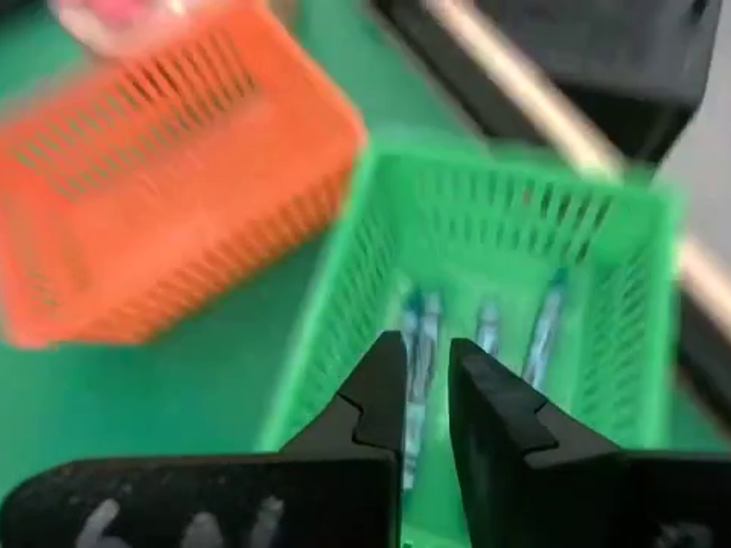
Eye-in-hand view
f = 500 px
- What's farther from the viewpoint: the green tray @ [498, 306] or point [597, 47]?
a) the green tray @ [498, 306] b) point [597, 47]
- b) point [597, 47]
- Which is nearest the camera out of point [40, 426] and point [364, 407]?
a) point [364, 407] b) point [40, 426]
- a) point [364, 407]
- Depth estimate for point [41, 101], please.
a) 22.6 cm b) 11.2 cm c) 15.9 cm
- a) 22.6 cm
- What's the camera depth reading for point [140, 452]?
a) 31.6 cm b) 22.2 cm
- b) 22.2 cm
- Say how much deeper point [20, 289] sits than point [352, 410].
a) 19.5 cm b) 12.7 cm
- b) 12.7 cm
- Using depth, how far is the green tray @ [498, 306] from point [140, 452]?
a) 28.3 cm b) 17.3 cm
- b) 17.3 cm
